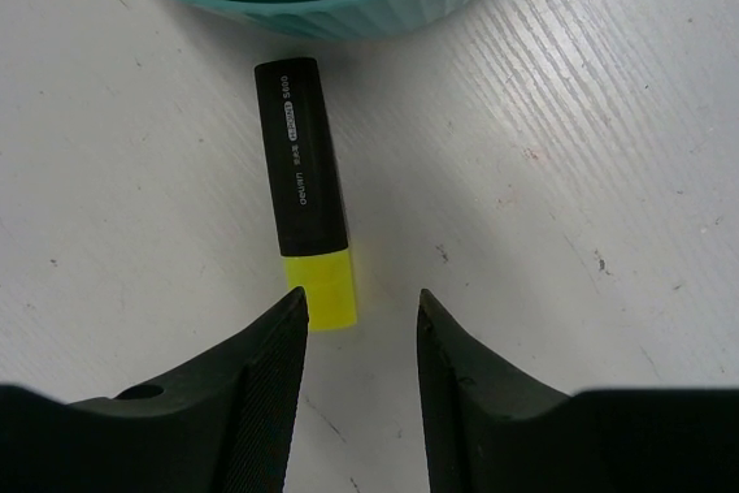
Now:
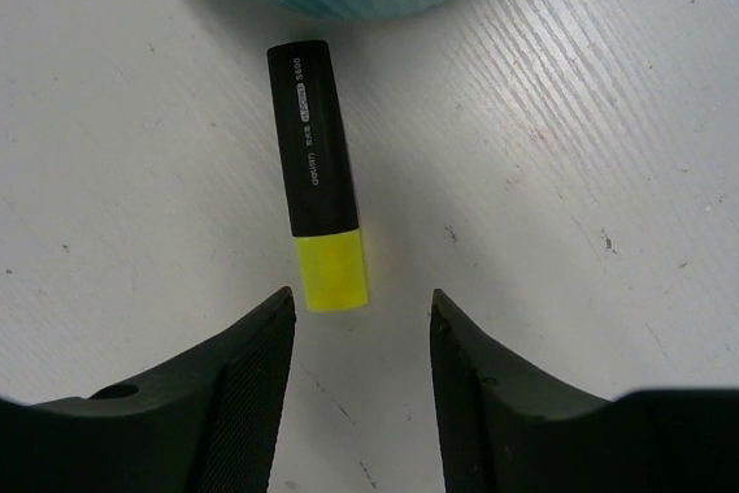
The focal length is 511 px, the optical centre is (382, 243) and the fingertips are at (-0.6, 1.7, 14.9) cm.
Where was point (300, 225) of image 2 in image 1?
[289, 244]
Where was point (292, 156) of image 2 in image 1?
[280, 175]
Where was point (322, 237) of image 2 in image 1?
[311, 257]
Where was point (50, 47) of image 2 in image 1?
[35, 60]
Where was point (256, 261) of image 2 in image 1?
[246, 278]
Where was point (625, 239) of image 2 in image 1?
[618, 261]
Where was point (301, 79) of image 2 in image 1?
[289, 98]
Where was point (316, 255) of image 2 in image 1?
[305, 275]
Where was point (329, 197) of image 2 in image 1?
[316, 217]
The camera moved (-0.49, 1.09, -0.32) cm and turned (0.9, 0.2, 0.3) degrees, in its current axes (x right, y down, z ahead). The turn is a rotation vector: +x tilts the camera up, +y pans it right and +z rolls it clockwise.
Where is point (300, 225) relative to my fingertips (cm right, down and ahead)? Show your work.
In image 1: (289, 244)
Lens distortion: small
Corrected for the turn = (289, 244) rotated by (-0.9, -0.2, -0.3) degrees = (287, 253)
Shift in y = 253 - 225 = 28 px
Pixels from centre = 253 - 243 = 10 px
Depth = (focal length * move down - pixels from centre * move ahead) / shift = (511 * 1.09 - 10 * (-0.32)) / 28 = (556.99 - (-3.2)) / 28 = 560.19 / 28 = 20.0 cm
Right of the camera = (x - centre x) * depth / focal length = (300 - 382) * 20.0 / 511 = -3.2 cm
Down from the camera = (y - centre y) * depth / focal length = (225 - 243) * 20.0 / 511 = -0.7 cm
Offset = (right, down, depth) - fingertips = (-3.2, -0.7, 20.0) - (-0.6, 1.7, 14.9) = (-2.6, -2.4, 5.1) cm
Would the fingertips close on that exact spot? no
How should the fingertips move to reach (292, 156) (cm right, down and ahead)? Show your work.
In image 1: (280, 175)
Lens distortion: small
Corrected for the turn = (280, 175) rotated by (-0.9, -0.2, -0.3) degrees = (278, 184)
Shift in y = 184 - 156 = 28 px
Pixels from centre = 184 - 243 = -59 px
Depth = (focal length * move down - pixels from centre * move ahead) / shift = (511 * 1.09 - (-59) * (-0.32)) / 28 = (556.99 - 18.88) / 28 = 538.11 / 28 = 19.2 cm
Right of the camera = (x - centre x) * depth / focal length = (292 - 382) * 19.2 / 511 = -3.4 cm
Down from the camera = (y - centre y) * depth / focal length = (156 - 243) * 19.2 / 511 = -3.3 cm
Offset = (right, down, depth) - fingertips = (-3.4, -3.3, 19.2) - (-0.6, 1.7, 14.9) = (-2.8, -5.0, 4.3) cm
Would the fingertips close on that exact spot? no
